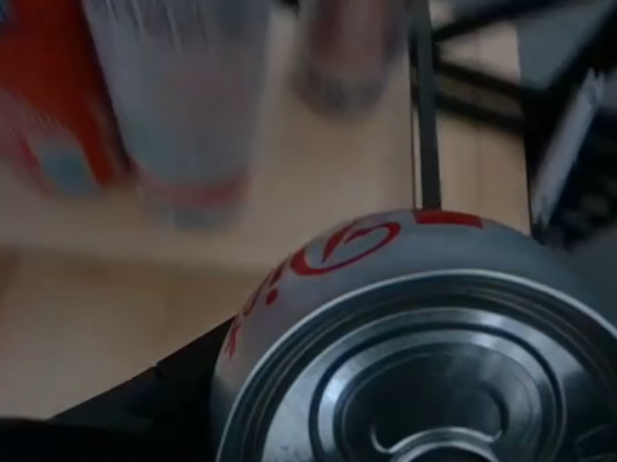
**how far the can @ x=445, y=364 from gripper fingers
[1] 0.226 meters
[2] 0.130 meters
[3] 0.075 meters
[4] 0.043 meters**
4

